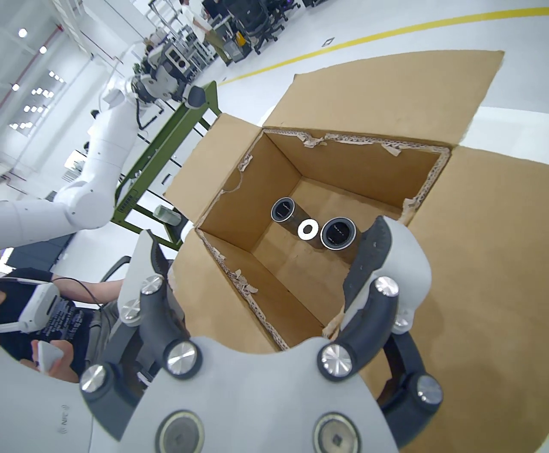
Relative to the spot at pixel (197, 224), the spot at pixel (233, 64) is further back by 139 in.
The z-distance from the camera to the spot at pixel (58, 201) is 16 in.
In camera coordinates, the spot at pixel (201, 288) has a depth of 11 in.
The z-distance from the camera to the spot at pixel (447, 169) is 6 in.
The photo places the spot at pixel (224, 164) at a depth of 15 in.
